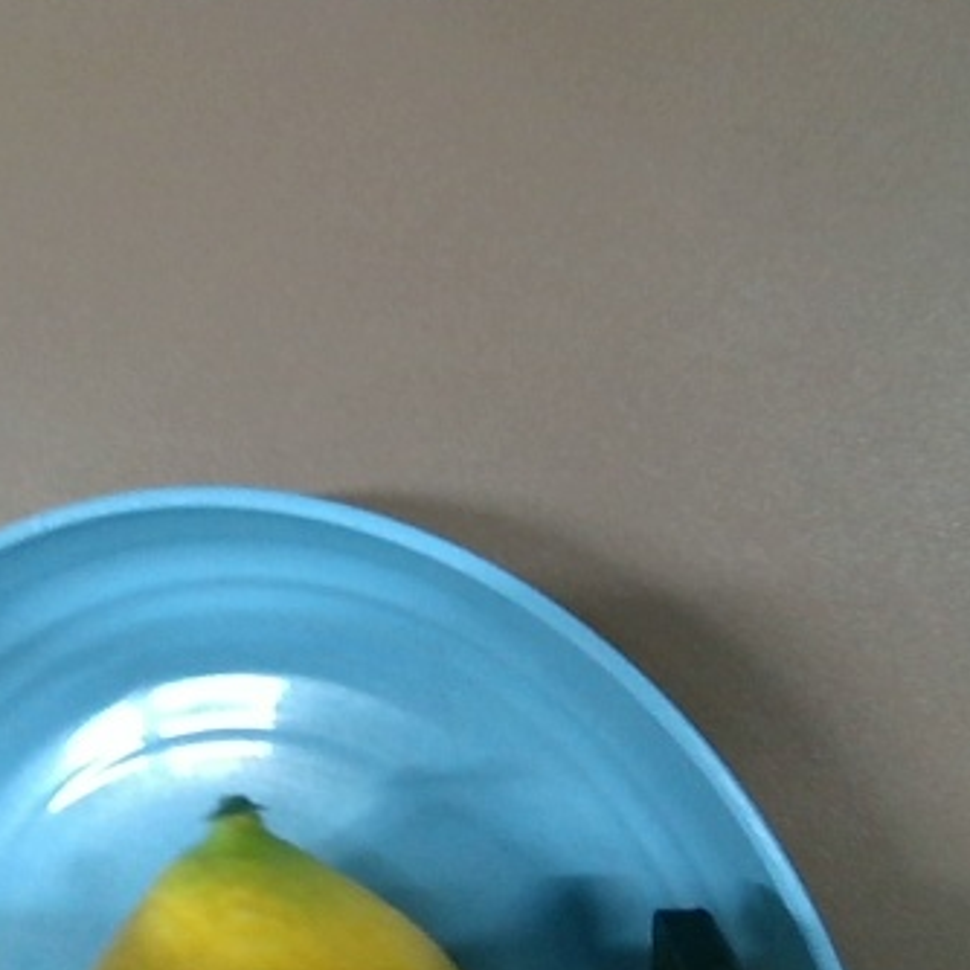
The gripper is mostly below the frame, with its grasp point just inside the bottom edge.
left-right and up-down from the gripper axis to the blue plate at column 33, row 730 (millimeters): left by 50; up by 22
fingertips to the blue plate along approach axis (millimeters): 25
